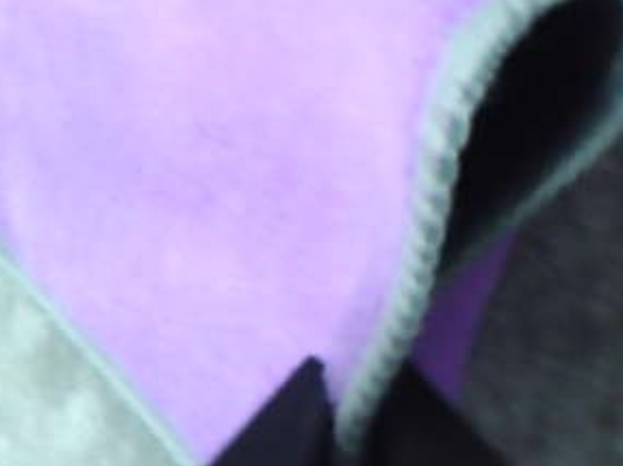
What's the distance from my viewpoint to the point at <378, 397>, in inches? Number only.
4.4
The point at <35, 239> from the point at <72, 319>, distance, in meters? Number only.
0.027
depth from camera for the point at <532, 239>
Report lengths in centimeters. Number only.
13.2
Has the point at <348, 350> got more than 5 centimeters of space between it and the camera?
yes
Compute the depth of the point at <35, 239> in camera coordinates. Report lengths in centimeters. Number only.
23.6
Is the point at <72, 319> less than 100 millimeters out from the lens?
no
